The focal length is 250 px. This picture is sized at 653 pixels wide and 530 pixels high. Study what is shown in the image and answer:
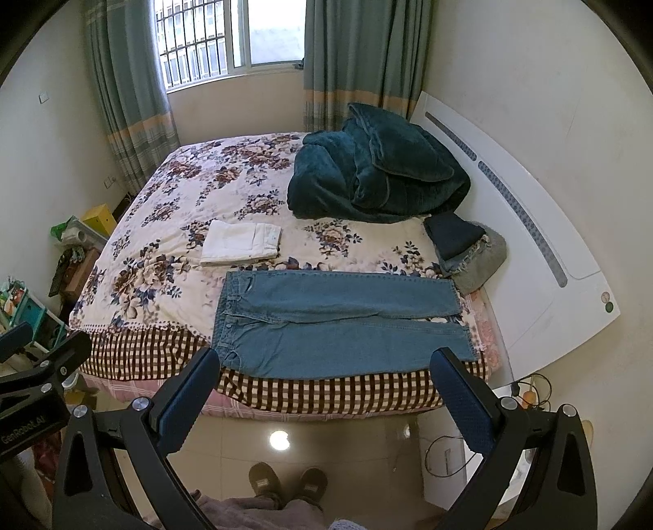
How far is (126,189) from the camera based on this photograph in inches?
73.09

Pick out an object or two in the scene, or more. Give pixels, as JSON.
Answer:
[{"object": "tiled floor", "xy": [347, 432]}]

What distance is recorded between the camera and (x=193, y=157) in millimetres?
1436

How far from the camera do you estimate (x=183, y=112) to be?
1521mm

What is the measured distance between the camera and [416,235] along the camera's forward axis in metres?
0.882

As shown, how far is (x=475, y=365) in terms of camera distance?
0.557m

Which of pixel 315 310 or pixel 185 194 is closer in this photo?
pixel 315 310

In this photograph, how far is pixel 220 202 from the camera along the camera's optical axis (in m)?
1.126

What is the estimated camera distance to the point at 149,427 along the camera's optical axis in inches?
2.34

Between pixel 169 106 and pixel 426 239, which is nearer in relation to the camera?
pixel 426 239

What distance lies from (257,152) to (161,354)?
131.0cm

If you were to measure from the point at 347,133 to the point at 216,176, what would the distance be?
2.583 feet

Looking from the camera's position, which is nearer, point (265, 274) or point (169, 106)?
point (265, 274)

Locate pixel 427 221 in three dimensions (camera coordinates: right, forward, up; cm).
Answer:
(40.5, 91.4, 21.6)

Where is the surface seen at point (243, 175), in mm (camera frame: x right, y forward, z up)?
(-443, 1272, 567)

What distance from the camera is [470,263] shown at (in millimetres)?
738

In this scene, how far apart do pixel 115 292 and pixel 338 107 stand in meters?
1.865

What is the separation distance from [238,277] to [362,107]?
1.198 m
